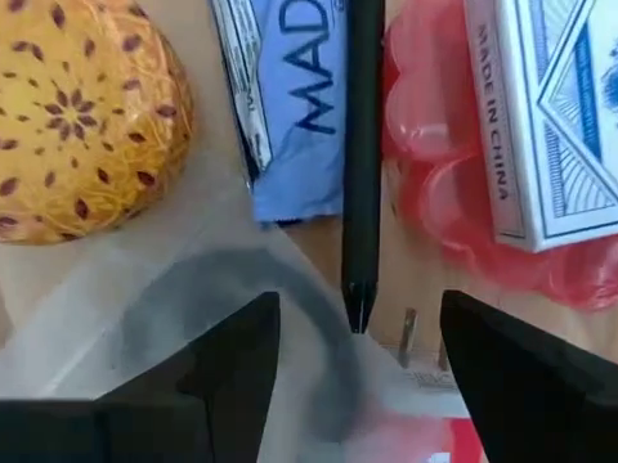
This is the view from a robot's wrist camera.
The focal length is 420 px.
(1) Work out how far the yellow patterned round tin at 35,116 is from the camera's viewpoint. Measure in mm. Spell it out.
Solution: Eighty-seven millimetres
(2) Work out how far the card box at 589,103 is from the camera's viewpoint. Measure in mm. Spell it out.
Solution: Ninety-one millimetres
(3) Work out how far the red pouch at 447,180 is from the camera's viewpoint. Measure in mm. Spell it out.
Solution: One hundred eleven millimetres
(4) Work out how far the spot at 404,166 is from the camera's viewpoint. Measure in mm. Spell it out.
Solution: One hundred twenty millimetres
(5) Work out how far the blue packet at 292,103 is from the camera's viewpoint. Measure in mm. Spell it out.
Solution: One hundred fourteen millimetres
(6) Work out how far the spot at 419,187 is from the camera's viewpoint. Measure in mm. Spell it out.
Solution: One hundred sixteen millimetres
